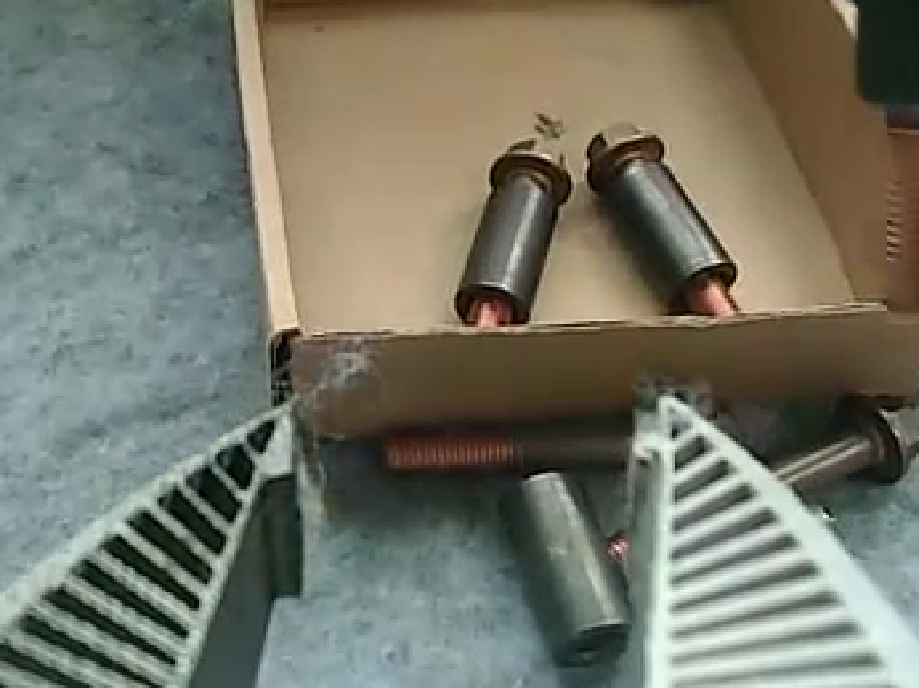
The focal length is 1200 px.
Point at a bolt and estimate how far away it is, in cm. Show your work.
Location: (633, 181)
Edges: (630, 244), (694, 206)
Size in the image = √((694 - 630)² + (244 - 206)²) = 74 px
True size ≈ 1.7 cm
Distance = focal length · true size / size in the image = 1200 · 1.7 / 74 = 27.6 cm
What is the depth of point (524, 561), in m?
0.235
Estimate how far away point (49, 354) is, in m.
0.273
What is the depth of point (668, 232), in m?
0.283
